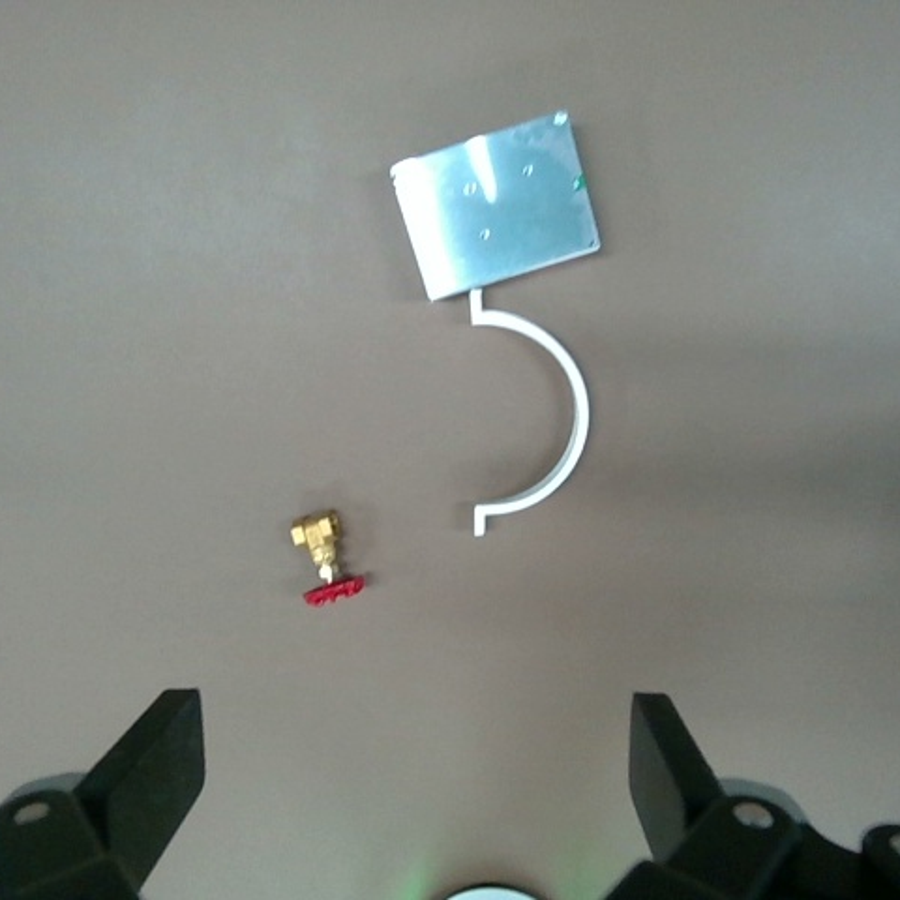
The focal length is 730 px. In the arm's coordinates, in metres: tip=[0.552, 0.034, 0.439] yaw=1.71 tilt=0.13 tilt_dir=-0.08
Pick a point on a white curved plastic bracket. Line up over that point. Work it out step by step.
White curved plastic bracket: at (520, 501)
Where the gripper would land: (463, 420)
Offset right in the image ≈ 0.046 m
Offset up in the image ≈ -0.064 m
Image right, in the arm's axes = (cos(yaw), sin(yaw)) = (cos(1.71), sin(1.71)) = (-0.139, 0.990)
Image up, in the arm's axes = (-sin(yaw), cos(yaw)) = (-0.990, -0.139)
Move = offset right × image right + offset up × image up = 0.046 × (-0.139, 0.990) + (-0.064) × (-0.990, -0.139) = (0.057, 0.054) m
Target = tip + move = (0.552, 0.034) + (0.057, 0.054) = (0.609, 0.088) m
Distance to move = √(0.057² + 0.054²) = 0.079 m
Lined up before moving (within 0.02 m)? 0.079 ≥ 0.02, so no
